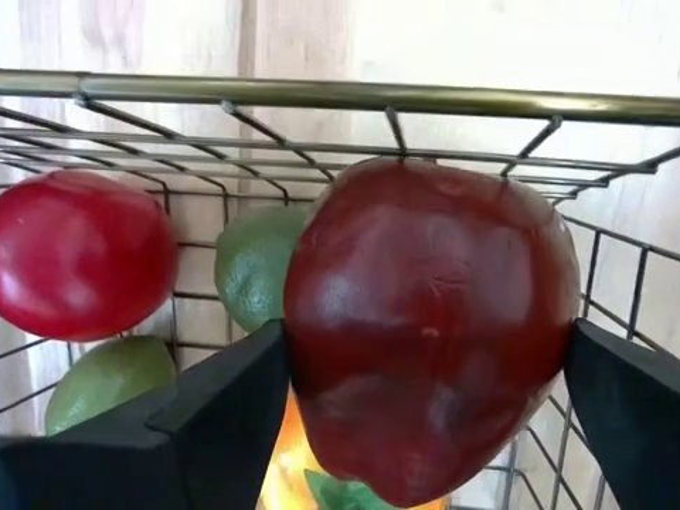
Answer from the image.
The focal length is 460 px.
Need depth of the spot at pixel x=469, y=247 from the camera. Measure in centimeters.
8.5 centimeters.
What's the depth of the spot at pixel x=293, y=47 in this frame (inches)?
7.8 inches.
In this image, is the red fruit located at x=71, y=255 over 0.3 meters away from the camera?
No.
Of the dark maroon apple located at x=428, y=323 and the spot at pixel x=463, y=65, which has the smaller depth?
The dark maroon apple located at x=428, y=323.
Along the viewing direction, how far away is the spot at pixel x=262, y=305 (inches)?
6.7 inches.
